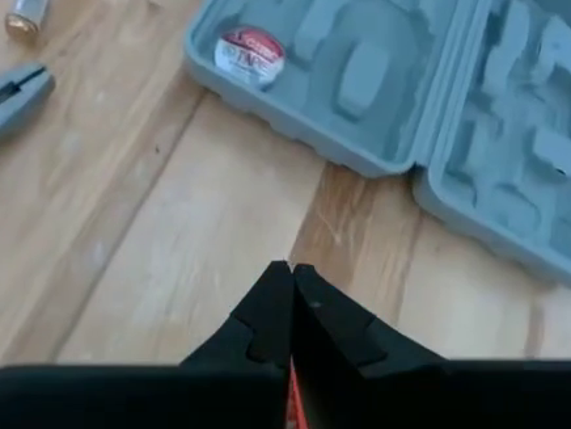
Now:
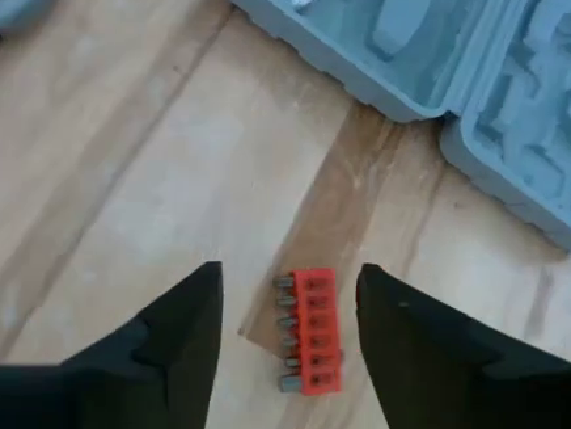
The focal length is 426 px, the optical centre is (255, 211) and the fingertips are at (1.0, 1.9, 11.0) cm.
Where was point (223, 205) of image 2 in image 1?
[211, 273]
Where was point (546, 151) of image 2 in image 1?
[518, 188]
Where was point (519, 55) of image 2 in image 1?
[480, 102]
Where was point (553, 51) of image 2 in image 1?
[511, 95]
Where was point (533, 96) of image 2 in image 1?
[498, 138]
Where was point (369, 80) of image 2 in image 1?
[337, 144]
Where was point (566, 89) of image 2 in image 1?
[528, 128]
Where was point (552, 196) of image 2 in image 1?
[528, 230]
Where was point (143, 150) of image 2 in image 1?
[132, 228]
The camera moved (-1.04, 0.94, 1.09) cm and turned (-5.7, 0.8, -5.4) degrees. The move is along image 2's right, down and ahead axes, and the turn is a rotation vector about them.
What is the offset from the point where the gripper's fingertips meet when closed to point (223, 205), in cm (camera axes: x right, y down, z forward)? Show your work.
Same point in image 1: (211, 273)
Lens distortion: small
Corrected for the turn = (211, 273) rotated by (5.7, -0.8, 5.4) degrees = (202, 226)
Shift in x = 202 - 223 = -21 px
Pixels from centre = 202 - 255 = -53 px
Depth = (focal length * move right - pixels from centre * move ahead) / shift = (426 * (-1.04) - (-53) * 1.09) / (-21) = (-443.04 - (-57.77)) / (-21) = -385.27 / (-21) = 18.3 cm
Right of the camera = (x - centre x) * depth / focal length = (223 - 255) * 18.3 / 426 = -1.4 cm
Down from the camera = (y - centre y) * depth / focal length = (205 - 211) * 18.3 / 426 = -0.3 cm
From the fingertips = (right, down, depth) - fingertips = (-1.4, -0.3, 18.3) - (1.0, 1.9, 11.0) = (-2.4, -2.2, 7.3) cm
Between the fingers? no
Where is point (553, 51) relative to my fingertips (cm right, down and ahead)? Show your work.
Same point in image 1: (511, 95)
Lens distortion: small
Corrected for the turn = (511, 95) rotated by (5.7, -0.8, 5.4) degrees = (522, 75)
Shift in x = 522 - 553 = -31 px
Pixels from centre = 522 - 255 = 267 px
Depth = (focal length * move right - pixels from centre * move ahead) / shift = (426 * (-1.04) - 267 * 1.09) / (-31) = (-443.04 - 291.03) / (-31) = -734.07 / (-31) = 23.7 cm
Right of the camera ≈ 16.9 cm
Down from the camera ≈ -9.0 cm
From the fingertips = (right, down, depth) - fingertips = (16.9, -9.0, 23.7) - (1.0, 1.9, 11.0) = (15.9, -10.9, 12.7) cm
Between the fingers? no
